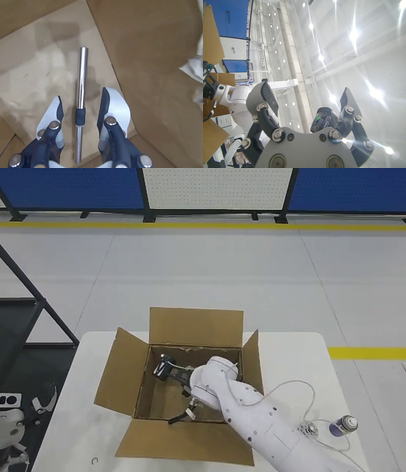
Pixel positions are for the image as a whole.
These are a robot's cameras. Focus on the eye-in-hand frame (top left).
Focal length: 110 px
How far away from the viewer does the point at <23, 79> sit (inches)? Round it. approximately 6 in
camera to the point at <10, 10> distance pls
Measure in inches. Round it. approximately 4 in
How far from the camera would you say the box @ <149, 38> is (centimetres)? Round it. approximately 11 cm
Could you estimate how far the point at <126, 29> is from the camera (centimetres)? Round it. approximately 13 cm
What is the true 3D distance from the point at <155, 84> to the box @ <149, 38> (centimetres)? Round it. approximately 5 cm
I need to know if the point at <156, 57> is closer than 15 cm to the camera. yes
